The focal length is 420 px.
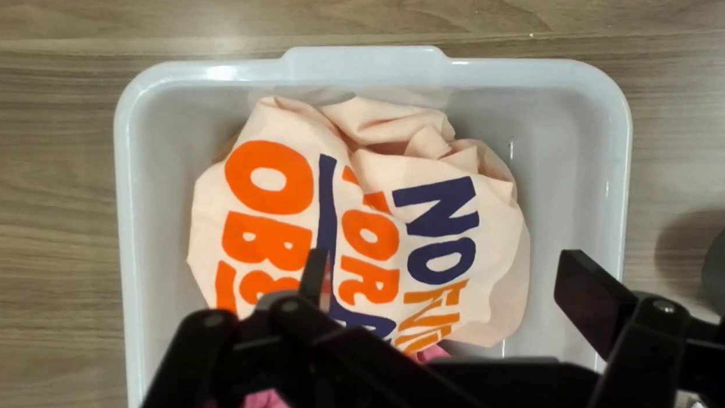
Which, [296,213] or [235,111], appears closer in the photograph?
[296,213]

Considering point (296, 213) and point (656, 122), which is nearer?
point (296, 213)

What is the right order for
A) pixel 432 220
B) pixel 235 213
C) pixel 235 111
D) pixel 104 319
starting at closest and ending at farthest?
pixel 432 220 < pixel 235 213 < pixel 235 111 < pixel 104 319

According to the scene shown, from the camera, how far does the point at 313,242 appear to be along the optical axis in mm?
248

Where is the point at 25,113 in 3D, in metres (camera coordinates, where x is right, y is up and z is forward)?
(-0.264, 0.071, 0.334)

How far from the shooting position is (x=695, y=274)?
0.999 ft

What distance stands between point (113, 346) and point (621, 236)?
0.38 meters

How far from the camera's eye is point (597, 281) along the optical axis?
0.13 m

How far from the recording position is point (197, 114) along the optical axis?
271mm

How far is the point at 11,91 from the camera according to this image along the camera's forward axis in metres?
0.33

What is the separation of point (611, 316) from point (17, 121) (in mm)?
416

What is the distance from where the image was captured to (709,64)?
0.936 ft

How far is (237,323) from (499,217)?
170 mm

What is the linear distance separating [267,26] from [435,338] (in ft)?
0.81

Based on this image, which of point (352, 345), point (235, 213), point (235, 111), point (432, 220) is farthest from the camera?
point (235, 111)

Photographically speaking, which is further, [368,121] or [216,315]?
[368,121]

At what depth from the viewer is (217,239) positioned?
0.855ft

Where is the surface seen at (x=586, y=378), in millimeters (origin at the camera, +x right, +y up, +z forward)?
(48, -37, 90)

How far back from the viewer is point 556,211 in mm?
253

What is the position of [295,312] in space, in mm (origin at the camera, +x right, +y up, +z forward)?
(-18, -29, 112)

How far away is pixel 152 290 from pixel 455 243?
17.8cm

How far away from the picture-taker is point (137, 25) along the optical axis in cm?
31.7

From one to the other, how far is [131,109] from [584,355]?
0.28 meters
